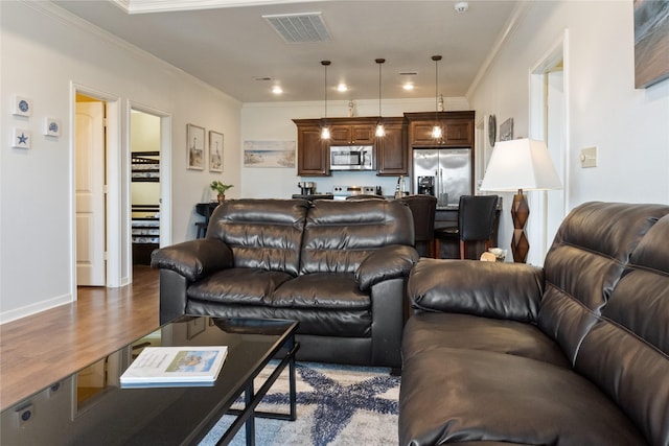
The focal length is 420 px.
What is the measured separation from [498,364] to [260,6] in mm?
3764

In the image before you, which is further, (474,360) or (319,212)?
(319,212)

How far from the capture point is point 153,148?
22.8 feet

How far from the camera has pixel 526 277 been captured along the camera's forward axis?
74.0 inches

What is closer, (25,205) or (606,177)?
(606,177)

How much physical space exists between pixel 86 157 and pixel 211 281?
3257 mm

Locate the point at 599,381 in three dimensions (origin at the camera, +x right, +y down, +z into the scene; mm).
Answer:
(727, 436, 1155)

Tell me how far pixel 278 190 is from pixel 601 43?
636cm

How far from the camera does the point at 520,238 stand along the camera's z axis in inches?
111

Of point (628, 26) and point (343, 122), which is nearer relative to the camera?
point (628, 26)

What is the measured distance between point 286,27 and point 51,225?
9.81 feet

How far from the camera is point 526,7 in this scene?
3.62 metres

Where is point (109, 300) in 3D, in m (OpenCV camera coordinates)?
(-2.23, 0.77, 4.18)

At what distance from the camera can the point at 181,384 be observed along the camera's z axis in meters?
1.27

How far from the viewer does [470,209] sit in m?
3.96

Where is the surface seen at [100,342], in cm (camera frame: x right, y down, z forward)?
(-164, 84, 296)

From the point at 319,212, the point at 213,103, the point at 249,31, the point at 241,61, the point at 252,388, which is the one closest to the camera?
the point at 252,388

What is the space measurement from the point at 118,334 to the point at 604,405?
10.2 ft

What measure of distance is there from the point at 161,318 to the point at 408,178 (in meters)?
5.50

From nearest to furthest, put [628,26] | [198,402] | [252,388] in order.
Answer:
[198,402] < [252,388] < [628,26]

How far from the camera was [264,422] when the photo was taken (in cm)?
183

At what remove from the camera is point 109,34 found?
177 inches

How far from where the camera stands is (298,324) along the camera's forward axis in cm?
193
